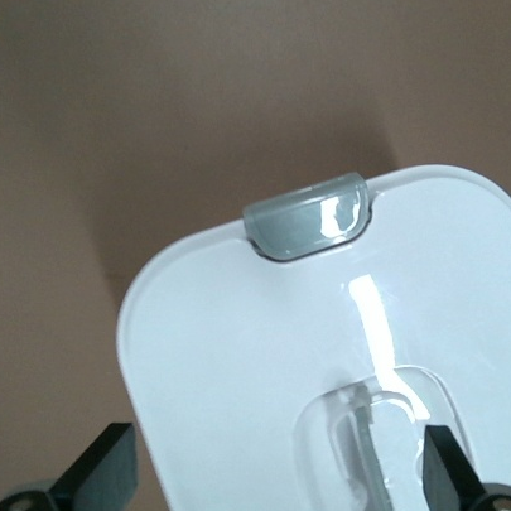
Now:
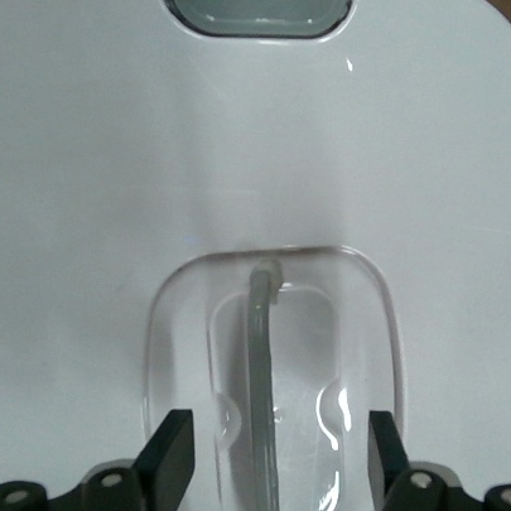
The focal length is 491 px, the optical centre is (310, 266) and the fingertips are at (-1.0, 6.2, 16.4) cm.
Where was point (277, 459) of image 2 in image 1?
out of view
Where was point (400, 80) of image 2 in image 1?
[417, 247]
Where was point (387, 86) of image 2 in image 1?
[410, 254]
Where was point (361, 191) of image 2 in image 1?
[408, 326]
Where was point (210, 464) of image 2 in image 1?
out of view
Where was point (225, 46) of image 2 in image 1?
[298, 265]
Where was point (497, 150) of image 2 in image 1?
[497, 272]
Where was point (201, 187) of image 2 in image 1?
[305, 355]
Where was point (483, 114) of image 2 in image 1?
[481, 250]
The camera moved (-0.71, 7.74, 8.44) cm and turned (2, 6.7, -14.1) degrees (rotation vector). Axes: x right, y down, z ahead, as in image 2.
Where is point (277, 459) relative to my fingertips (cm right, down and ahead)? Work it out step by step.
In image 1: out of view, so can't triangulate
Estimated depth ≈ 18.8 cm
Right of the camera = (x - centre x) * depth / focal length = (277 - 310) * 18.8 / 491 = -1.3 cm
Down from the camera = (y - centre y) * depth / focal length = (459 - 266) * 18.8 / 491 = 7.4 cm
Offset = (right, down, depth) - fingertips = (-1.3, 7.4, 18.8) - (-1.0, 6.2, 16.4) = (-0.3, 1.2, 2.4) cm
Between the fingers? no
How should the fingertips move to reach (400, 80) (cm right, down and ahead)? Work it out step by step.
In image 1: (417, 247)
Lens distortion: small
With the camera's turn undone = (417, 247) rotated by (-2, -6.7, 14.1) degrees = (358, 283)
Disparity in y = 283 - 80 = 203 px
Pixels from centre = 283 - 266 = 17 px
Depth = (focal length * move down - pixels from centre * move ahead) / disparity = (491 * 7.74 - 17 * 8.44) / 203 = (3800.34 - 143.48) / 203 = 3656.86 / 203 = 18.0 cm
Right of the camera = (x - centre x) * depth / focal length = (400 - 310) * 18.0 / 491 = 3.3 cm
Down from the camera = (y - centre y) * depth / focal length = (80 - 266) * 18.0 / 491 = -6.8 cm
Offset = (right, down, depth) - fingertips = (3.3, -6.8, 18.0) - (-1.0, 6.2, 16.4) = (4.3, -13.0, 1.6) cm
Between the fingers? no
